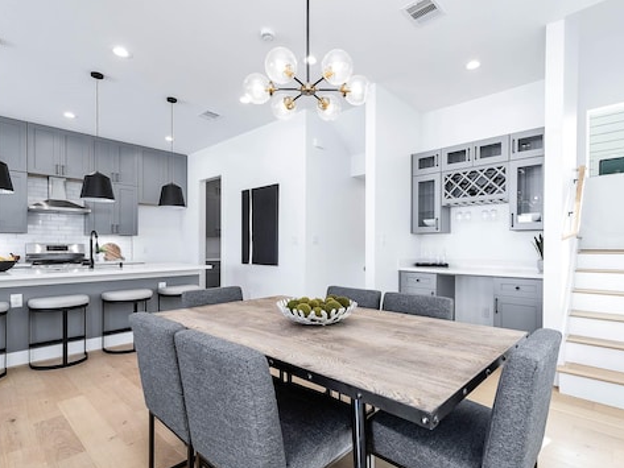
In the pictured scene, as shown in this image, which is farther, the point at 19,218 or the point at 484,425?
the point at 19,218

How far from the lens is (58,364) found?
11.0 feet

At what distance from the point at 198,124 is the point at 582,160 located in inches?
198

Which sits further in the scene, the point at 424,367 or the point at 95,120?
the point at 95,120

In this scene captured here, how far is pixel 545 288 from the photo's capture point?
283 cm

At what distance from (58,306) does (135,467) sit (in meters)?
2.08

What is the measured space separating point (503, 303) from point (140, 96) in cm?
463

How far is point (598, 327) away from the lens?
2740 mm

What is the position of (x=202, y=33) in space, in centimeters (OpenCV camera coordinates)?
(-90, -165, 297)

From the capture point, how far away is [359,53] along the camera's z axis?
128 inches

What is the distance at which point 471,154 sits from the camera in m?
3.94

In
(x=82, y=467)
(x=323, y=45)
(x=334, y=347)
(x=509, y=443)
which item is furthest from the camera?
(x=323, y=45)

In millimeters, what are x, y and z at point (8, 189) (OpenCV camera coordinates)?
(-2757, -400, 3275)

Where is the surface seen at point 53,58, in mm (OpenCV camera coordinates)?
(-2379, -1612, 3356)

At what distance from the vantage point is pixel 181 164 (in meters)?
6.60

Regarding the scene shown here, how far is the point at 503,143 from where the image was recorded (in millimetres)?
3704

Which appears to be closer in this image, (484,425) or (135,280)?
(484,425)

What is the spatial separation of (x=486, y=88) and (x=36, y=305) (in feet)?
16.7

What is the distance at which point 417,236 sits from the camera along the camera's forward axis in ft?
14.8

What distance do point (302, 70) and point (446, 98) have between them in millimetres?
1840

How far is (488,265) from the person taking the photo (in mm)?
4059

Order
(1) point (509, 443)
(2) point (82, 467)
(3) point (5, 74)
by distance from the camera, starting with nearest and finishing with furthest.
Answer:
1. (1) point (509, 443)
2. (2) point (82, 467)
3. (3) point (5, 74)

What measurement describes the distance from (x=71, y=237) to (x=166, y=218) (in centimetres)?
155
